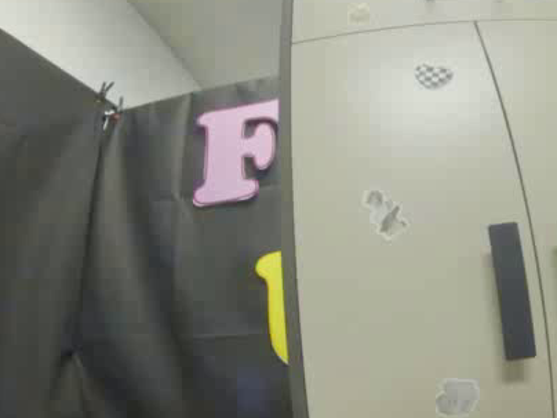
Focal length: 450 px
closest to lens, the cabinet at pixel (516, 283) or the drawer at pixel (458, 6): cabinet
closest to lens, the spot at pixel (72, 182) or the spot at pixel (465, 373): spot at pixel (465, 373)
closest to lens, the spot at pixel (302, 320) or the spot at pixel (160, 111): spot at pixel (302, 320)
